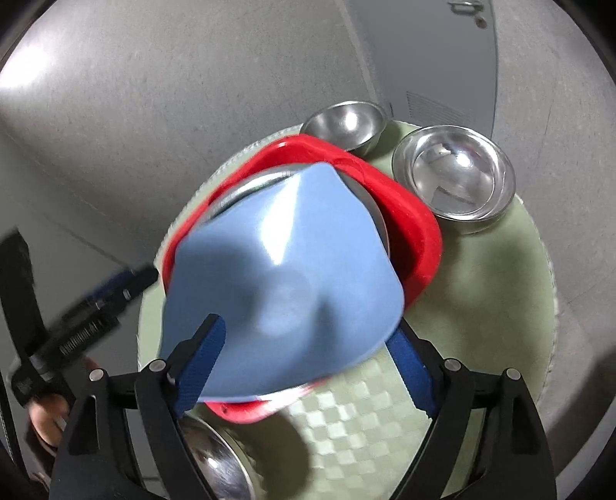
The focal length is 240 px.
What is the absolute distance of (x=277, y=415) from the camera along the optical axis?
7.86 inches

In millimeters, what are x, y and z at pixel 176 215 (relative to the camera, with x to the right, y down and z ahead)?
(-810, -221, 1323)

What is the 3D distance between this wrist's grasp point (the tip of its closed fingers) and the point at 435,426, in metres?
0.092

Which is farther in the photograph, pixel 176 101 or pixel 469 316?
pixel 176 101

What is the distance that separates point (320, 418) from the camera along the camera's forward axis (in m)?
0.184

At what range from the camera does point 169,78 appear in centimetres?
75.7

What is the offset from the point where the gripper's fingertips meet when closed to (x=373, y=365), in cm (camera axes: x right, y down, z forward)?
(5.9, 6.5, 5.8)

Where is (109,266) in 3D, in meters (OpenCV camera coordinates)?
(-1.038, 0.081, 0.935)

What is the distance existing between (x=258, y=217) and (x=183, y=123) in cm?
115.0

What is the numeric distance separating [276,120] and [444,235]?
128.8cm

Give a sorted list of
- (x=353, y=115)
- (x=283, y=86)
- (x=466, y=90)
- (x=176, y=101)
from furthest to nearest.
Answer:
(x=283, y=86), (x=176, y=101), (x=466, y=90), (x=353, y=115)

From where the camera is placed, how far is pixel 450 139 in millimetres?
224

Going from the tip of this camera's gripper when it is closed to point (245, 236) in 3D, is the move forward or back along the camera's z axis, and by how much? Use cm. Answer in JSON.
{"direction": "forward", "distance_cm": 7.2}

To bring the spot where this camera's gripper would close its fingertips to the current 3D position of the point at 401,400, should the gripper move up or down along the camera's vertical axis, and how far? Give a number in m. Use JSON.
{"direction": "down", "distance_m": 0.092}

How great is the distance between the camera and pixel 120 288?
0.530 ft

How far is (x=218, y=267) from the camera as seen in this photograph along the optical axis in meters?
0.200

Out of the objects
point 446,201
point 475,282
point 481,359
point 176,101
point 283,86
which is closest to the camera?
point 481,359

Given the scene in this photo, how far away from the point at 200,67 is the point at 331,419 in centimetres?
131.2

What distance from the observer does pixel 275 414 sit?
20.0 centimetres

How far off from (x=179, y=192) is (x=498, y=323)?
58.10 inches

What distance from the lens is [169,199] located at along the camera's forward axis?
1.225m

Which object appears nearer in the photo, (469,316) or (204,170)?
(469,316)

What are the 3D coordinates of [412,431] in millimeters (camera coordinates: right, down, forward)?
(92, 156, 147)

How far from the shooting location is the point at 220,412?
0.169 metres

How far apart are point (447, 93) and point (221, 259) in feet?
4.031

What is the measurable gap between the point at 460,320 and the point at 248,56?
131.1 cm

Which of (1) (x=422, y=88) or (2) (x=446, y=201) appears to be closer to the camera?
(2) (x=446, y=201)
